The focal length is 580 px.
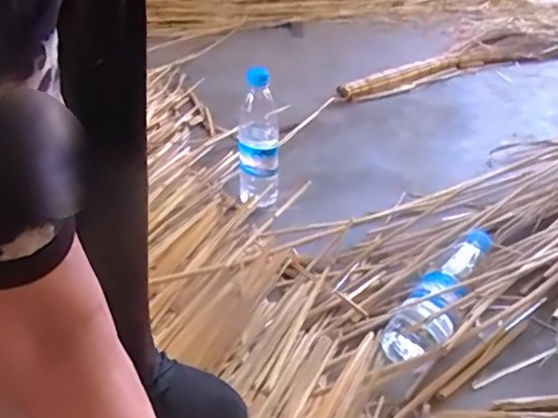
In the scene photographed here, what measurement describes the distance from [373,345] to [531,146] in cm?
70.6

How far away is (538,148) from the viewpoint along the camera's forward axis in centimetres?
113.0

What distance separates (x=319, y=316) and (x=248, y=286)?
0.331ft

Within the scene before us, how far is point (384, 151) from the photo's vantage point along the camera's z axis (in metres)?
1.160

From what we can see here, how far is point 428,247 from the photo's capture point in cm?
83.5

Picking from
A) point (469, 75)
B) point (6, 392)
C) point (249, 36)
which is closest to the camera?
point (6, 392)

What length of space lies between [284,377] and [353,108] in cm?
78.3

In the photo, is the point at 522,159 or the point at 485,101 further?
the point at 485,101

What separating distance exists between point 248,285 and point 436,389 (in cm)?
24.3

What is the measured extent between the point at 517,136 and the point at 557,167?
220 mm

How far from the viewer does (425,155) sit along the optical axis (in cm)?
114.9

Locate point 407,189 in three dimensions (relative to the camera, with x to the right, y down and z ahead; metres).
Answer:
(0.228, -0.034, 1.033)

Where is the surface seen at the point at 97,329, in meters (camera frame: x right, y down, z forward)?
(-0.094, 0.062, 0.301)

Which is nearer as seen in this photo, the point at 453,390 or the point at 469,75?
the point at 453,390

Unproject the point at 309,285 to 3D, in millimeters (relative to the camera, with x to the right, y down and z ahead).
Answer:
(37, 94, 722)

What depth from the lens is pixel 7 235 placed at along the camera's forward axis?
234 mm

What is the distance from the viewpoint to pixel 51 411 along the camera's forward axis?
288mm

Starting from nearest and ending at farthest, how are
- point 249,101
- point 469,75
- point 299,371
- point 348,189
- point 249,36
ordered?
point 299,371
point 249,101
point 348,189
point 469,75
point 249,36

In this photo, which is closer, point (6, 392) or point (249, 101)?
point (6, 392)

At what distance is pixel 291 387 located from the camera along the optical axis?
59.7 centimetres

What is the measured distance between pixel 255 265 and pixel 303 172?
1.421ft

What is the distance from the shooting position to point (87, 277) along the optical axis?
29.9cm

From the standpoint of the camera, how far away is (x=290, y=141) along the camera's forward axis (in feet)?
3.839
